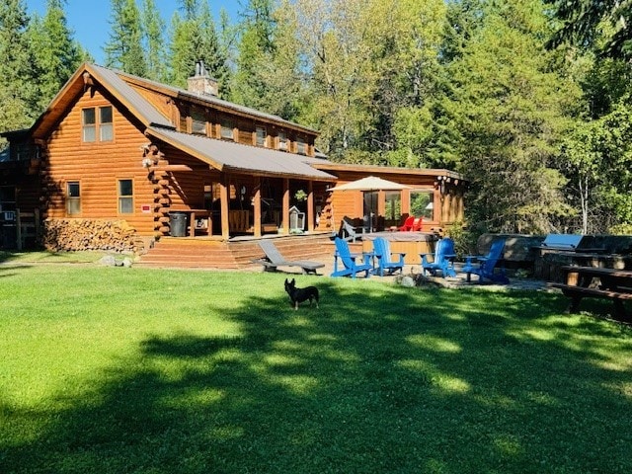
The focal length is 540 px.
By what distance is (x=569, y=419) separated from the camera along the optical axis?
408cm

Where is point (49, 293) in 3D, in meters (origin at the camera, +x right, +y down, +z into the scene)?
(-4.61, 0.98, 9.31)

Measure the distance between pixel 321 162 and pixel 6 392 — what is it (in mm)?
21029

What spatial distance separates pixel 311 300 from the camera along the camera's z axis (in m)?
8.43

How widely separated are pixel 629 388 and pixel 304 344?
3.21 metres

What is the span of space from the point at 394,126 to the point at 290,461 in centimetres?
3413

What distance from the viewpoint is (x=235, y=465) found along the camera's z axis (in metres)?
3.30

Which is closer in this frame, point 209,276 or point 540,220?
point 209,276

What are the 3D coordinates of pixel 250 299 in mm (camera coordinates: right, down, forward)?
(-1085, 1036, 8875)

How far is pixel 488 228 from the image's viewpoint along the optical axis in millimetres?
23391

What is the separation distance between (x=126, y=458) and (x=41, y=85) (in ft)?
159

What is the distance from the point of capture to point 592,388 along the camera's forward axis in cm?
477

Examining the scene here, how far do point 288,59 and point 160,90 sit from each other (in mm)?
17977

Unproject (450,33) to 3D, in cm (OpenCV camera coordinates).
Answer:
(943, -1427, 3759)

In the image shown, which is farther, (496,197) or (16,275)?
(496,197)

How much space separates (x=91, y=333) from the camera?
6395mm

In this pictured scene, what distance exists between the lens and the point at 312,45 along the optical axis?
34188mm

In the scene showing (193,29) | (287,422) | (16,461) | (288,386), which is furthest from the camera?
(193,29)

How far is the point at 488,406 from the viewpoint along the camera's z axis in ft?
14.2

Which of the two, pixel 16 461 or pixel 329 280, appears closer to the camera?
pixel 16 461

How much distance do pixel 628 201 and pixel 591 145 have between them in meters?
2.68

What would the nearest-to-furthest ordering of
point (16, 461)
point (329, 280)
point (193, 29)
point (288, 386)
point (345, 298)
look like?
point (16, 461) < point (288, 386) < point (345, 298) < point (329, 280) < point (193, 29)

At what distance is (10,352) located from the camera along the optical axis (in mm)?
5574
